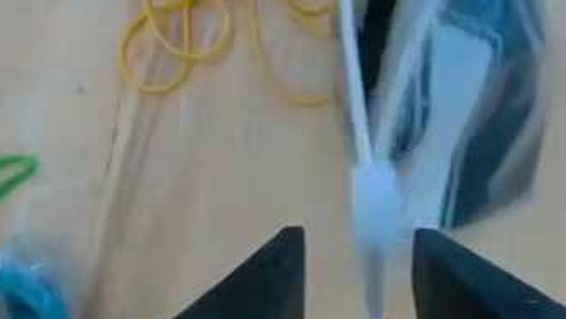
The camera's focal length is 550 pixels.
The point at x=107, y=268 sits 0.24 m from the camera.
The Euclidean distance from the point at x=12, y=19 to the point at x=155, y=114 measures 0.09 m.
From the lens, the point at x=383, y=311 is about 0.21 m away.
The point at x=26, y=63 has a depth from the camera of 0.26 m.
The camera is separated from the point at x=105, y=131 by 0.25 m.
